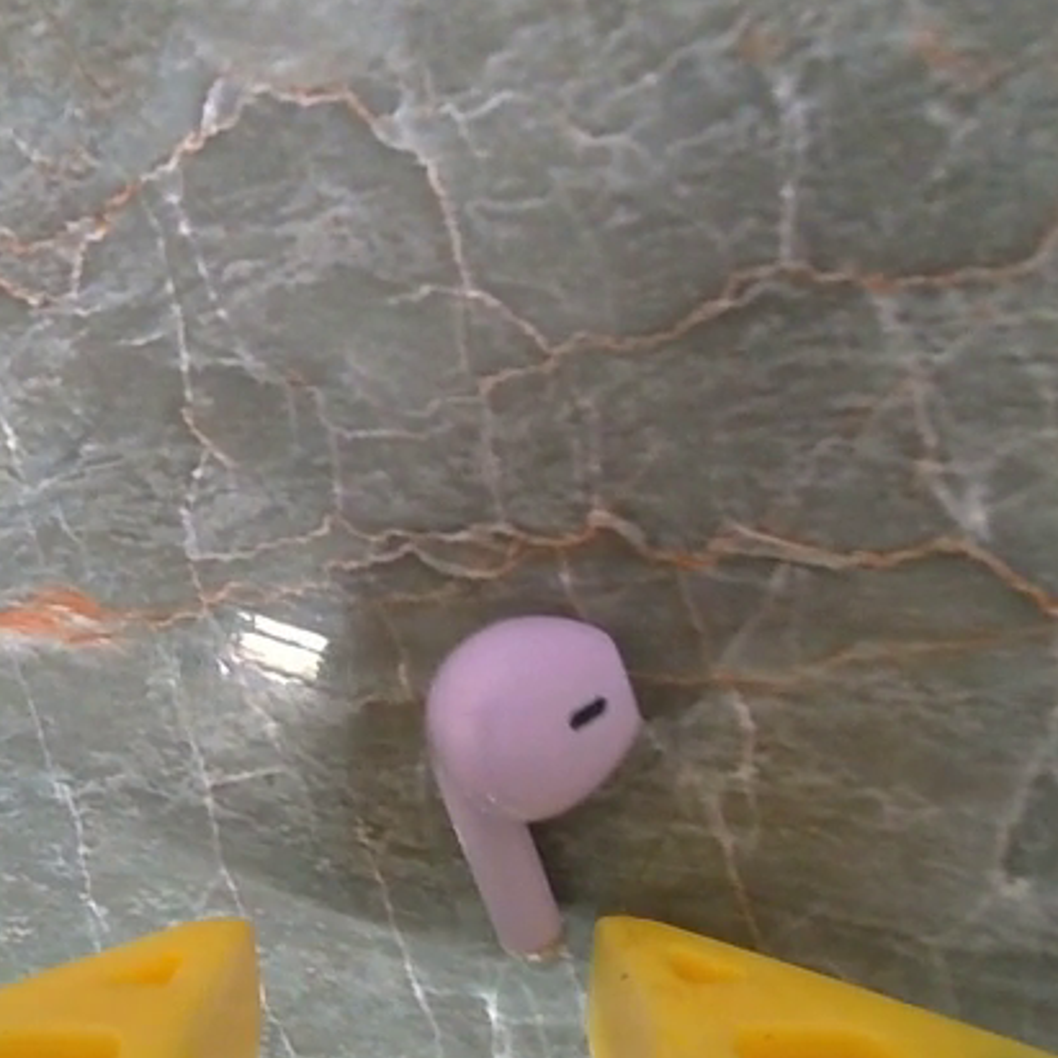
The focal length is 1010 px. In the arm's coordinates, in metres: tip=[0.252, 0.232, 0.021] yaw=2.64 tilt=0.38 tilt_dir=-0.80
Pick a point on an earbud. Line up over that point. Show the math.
Earbud: pixel (531, 706)
Spot straight below the gripper: (443, 926)
Error right in the image ≈ 0.011 m
Error up in the image ≈ 0.030 m
Image right, in the arm's axes = (cos(yaw), sin(yaw)) = (cos(2.64), sin(2.64)) = (-0.877, 0.481)
Image up, in the arm's axes = (-sin(yaw), cos(yaw)) = (-0.481, -0.877)
Move = error right · image right + error up · image up = 0.011 · (-0.877, 0.481) + 0.030 · (-0.481, -0.877) = (-0.024, -0.021) m
New position = tip + move = (0.252, 0.232) + (-0.024, -0.021) = (0.228, 0.211) m
Distance to move = √((-0.024)² + (-0.021)²) = 0.032 m
Lined up before moving (within 0.02 m)? 0.032 ≥ 0.02, so no
